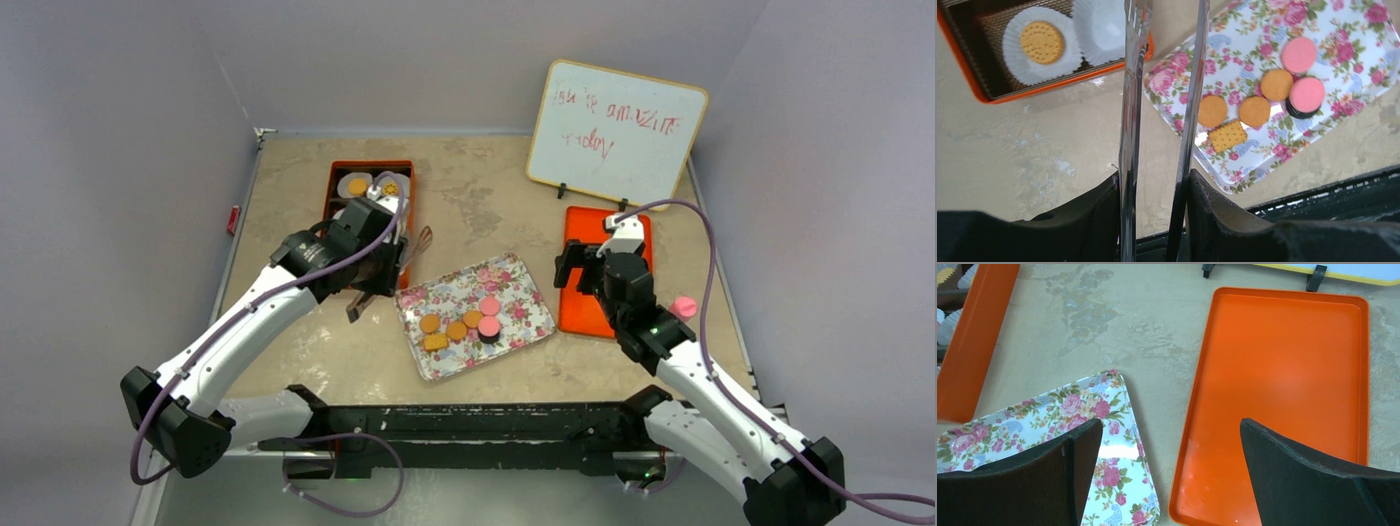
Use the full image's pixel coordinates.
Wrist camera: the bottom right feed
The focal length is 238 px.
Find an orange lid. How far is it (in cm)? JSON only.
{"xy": [1286, 373], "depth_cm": 30.4}
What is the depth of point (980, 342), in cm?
37.0
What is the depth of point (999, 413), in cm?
34.0
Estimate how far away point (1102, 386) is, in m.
0.339
